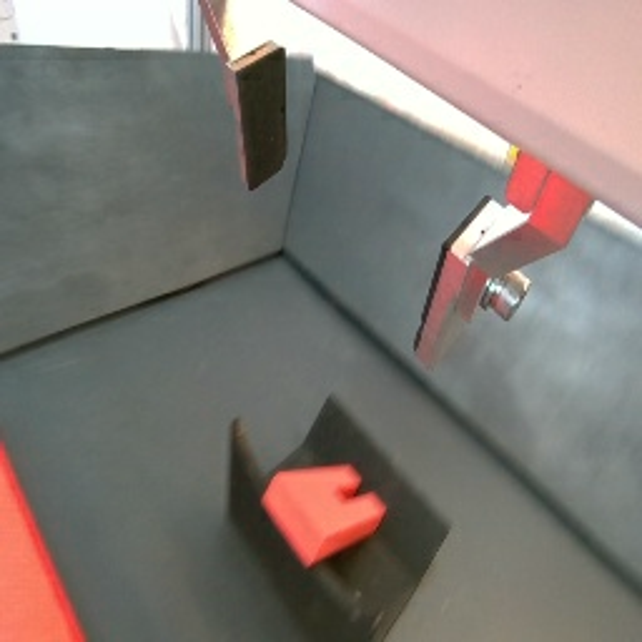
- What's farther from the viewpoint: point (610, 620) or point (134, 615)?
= point (610, 620)
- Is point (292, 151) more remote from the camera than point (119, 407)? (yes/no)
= yes
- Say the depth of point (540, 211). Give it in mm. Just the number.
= 88
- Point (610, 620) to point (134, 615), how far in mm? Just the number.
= 337
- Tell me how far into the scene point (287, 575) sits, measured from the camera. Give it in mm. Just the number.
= 241
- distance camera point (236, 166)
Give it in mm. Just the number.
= 498
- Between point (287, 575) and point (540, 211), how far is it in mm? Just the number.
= 215
